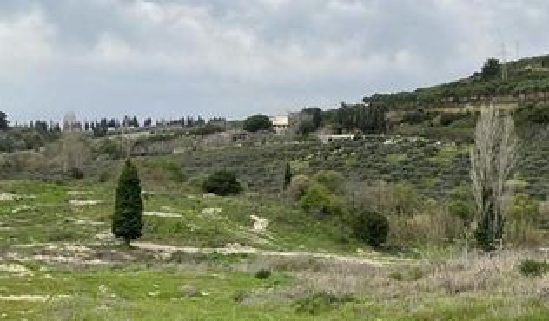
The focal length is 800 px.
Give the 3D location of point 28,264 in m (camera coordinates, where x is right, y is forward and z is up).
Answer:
(-11.37, 38.52, -4.89)

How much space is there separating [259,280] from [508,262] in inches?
442

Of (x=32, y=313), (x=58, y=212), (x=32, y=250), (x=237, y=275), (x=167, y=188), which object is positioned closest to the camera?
(x=32, y=313)

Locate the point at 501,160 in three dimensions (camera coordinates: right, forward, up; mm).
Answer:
(13235, 45540, 7)

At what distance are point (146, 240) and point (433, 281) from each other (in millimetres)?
28049

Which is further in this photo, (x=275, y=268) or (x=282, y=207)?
(x=282, y=207)

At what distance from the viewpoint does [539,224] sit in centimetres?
5300

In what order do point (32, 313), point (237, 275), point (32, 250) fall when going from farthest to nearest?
point (32, 250) > point (237, 275) > point (32, 313)

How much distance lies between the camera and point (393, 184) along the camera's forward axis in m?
72.1

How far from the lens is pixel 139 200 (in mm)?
47132

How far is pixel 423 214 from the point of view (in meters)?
60.2

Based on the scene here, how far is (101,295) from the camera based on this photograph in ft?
88.3

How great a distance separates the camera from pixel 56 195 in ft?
214

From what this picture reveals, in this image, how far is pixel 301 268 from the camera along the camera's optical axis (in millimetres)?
40027

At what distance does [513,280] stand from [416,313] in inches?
191

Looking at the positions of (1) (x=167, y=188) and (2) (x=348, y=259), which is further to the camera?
(1) (x=167, y=188)

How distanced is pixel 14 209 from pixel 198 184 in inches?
871

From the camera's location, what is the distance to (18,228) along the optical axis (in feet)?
170

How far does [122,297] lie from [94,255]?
59.1ft

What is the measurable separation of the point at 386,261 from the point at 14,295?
2519cm

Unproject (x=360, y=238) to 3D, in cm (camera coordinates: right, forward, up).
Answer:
(622, 5710, -565)

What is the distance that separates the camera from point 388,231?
5810 cm

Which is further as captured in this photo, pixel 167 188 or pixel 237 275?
pixel 167 188
